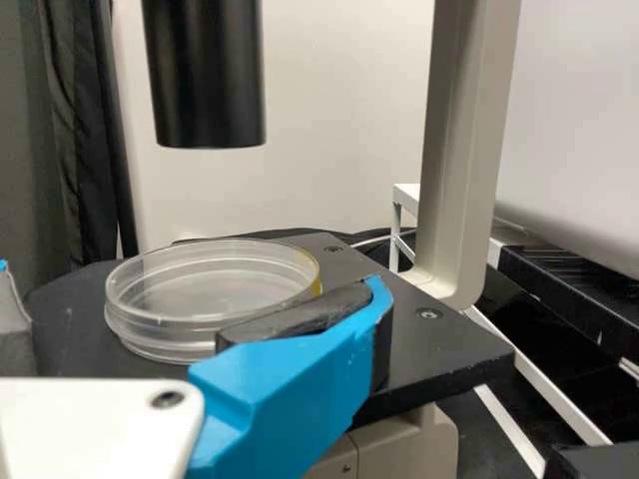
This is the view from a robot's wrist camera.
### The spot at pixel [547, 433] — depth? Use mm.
About 374 mm

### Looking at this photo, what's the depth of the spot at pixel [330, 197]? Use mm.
About 967 mm

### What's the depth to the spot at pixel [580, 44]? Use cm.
About 27.7 cm

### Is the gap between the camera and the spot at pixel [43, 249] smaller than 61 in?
Yes

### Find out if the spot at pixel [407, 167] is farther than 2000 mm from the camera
No

